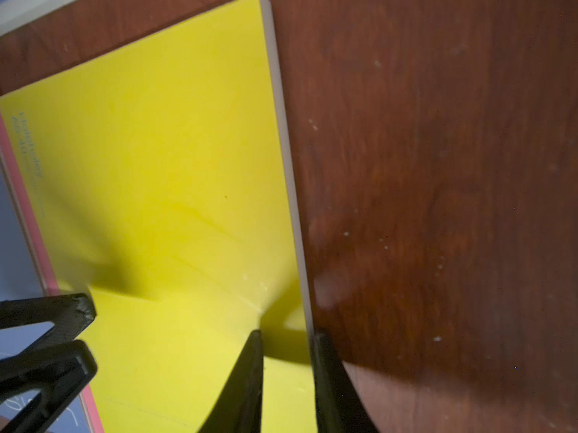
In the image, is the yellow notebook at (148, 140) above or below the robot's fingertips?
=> Above
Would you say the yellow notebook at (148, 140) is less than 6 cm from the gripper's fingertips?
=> Nope
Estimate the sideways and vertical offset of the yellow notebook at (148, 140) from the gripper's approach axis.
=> Left by 5.4 cm / up by 6.4 cm
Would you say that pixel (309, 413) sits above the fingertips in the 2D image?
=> Nope
